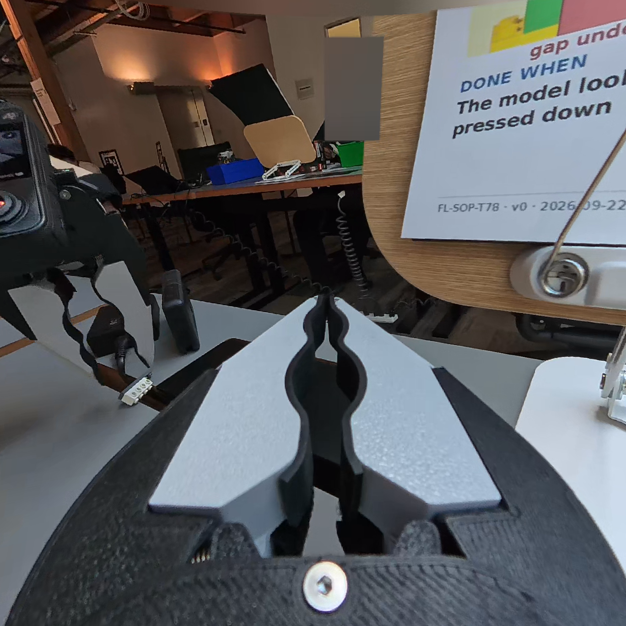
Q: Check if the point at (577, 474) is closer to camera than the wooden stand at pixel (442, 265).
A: no
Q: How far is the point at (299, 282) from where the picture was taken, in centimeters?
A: 274.1
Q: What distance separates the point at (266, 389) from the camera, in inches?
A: 3.5
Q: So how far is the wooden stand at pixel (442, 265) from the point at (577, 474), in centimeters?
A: 14.8
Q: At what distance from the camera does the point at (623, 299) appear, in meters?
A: 0.084
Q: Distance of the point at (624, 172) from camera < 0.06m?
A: no
